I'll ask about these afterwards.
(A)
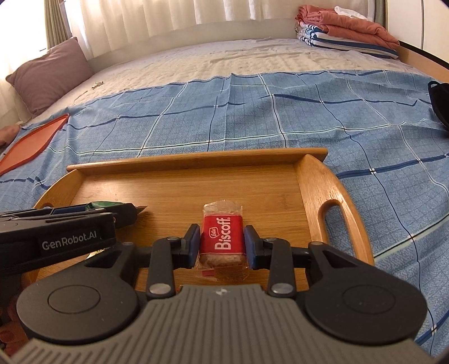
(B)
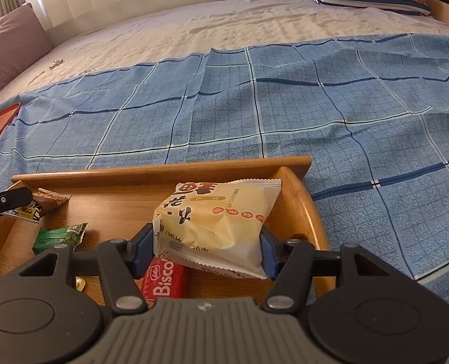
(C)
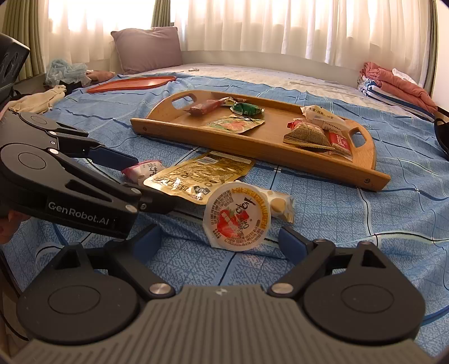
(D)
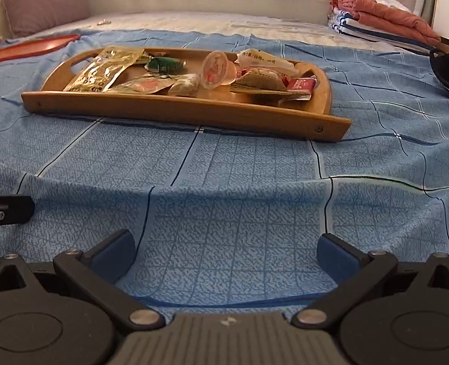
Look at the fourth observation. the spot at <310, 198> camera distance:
174 mm.
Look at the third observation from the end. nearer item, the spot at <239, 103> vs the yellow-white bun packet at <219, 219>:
The yellow-white bun packet at <219, 219>.
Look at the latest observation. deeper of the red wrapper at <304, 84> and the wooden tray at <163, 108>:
The red wrapper.
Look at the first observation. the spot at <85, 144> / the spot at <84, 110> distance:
258 mm.
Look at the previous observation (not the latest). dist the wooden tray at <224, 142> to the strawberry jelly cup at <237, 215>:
137 mm.
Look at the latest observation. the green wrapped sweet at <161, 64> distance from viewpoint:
377 mm.
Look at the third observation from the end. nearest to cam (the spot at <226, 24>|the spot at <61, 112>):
The spot at <61, 112>.
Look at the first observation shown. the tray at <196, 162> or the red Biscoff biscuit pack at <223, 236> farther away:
The tray.
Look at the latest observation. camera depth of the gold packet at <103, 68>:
333 mm.
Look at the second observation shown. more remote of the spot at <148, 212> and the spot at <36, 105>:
The spot at <36, 105>.
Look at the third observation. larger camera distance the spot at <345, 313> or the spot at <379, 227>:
The spot at <379, 227>.
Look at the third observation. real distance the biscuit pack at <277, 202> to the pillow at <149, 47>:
1603 mm.
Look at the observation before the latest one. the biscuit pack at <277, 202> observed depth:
170 mm.
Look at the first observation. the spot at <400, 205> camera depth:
169 mm.
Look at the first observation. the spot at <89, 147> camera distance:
343 mm.
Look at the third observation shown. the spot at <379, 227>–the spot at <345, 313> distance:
167 mm.
